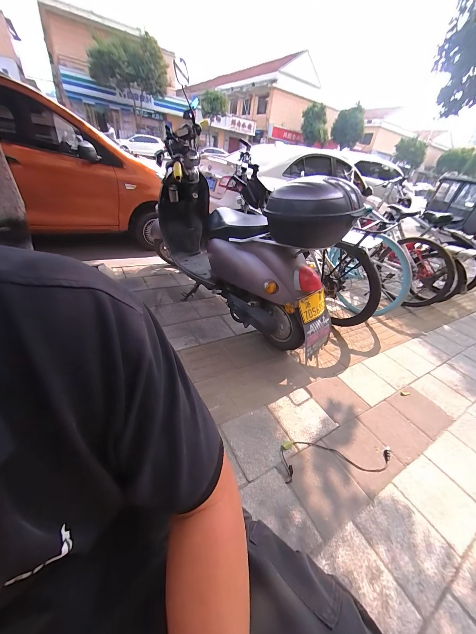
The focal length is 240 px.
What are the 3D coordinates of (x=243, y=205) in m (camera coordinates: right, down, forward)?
(0.043, -0.869, 1.853)

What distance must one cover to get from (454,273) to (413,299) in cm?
37.5

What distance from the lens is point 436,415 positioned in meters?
1.19

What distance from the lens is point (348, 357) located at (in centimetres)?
147.3

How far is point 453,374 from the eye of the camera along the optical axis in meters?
1.46

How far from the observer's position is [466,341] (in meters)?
1.77

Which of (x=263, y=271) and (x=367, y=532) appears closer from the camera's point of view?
(x=367, y=532)

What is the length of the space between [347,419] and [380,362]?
555 mm

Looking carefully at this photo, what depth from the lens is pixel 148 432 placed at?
7.27 inches

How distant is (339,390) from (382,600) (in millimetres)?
734

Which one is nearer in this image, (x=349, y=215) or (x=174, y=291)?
(x=349, y=215)

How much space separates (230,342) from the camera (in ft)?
4.78

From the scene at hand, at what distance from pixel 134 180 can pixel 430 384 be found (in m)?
2.83

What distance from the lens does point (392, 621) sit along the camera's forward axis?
61.9 centimetres

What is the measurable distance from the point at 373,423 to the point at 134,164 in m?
2.78

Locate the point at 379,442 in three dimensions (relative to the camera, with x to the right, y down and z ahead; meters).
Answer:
(0.614, 0.545, 1.035)

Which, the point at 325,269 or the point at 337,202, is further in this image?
the point at 325,269

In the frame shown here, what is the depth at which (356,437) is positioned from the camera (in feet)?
3.43

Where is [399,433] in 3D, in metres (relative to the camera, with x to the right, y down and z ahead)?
(0.736, 0.532, 1.081)

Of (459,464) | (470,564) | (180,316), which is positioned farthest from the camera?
(180,316)

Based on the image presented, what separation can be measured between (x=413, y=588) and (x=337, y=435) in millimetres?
449

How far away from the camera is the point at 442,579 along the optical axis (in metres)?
0.70

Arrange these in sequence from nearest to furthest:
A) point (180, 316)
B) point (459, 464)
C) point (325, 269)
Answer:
point (459, 464) → point (180, 316) → point (325, 269)
